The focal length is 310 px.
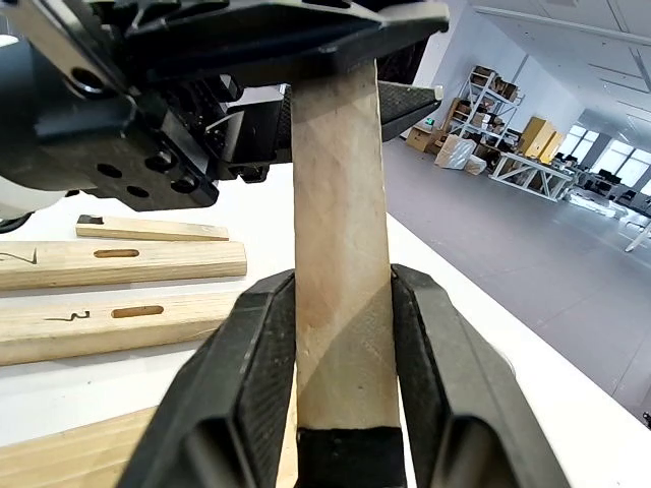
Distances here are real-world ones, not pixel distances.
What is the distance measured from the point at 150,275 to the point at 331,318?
267 mm

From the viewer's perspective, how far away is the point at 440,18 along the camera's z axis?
0.091 metres

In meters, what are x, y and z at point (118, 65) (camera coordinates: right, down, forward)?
(-0.062, -0.055, 0.088)

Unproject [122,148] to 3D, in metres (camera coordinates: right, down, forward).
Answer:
(-0.065, -0.034, 0.095)

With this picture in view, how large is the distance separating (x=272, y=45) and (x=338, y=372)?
92 mm

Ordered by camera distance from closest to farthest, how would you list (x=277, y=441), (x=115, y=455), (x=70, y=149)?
1. (x=277, y=441)
2. (x=70, y=149)
3. (x=115, y=455)

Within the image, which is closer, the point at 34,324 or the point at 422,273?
the point at 422,273

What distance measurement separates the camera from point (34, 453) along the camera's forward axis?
145 millimetres

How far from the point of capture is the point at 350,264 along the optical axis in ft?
0.299

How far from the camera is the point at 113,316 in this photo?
22.8 cm

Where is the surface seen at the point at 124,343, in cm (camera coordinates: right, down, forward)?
(-15.1, 6.1, 22.3)

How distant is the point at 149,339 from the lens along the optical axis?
23.0 cm

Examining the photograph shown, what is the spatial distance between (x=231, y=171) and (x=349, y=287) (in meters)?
0.087

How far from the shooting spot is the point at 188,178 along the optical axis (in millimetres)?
118

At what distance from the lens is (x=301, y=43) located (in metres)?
0.084

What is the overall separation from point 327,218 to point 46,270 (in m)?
0.278

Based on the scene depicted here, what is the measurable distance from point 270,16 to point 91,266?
0.276m

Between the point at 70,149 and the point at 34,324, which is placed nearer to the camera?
the point at 70,149

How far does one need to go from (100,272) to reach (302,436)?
10.69 inches

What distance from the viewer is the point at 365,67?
9.7 cm

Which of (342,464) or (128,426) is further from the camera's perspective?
(128,426)

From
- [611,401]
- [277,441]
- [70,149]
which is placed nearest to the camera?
[277,441]

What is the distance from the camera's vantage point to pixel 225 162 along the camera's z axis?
139 millimetres
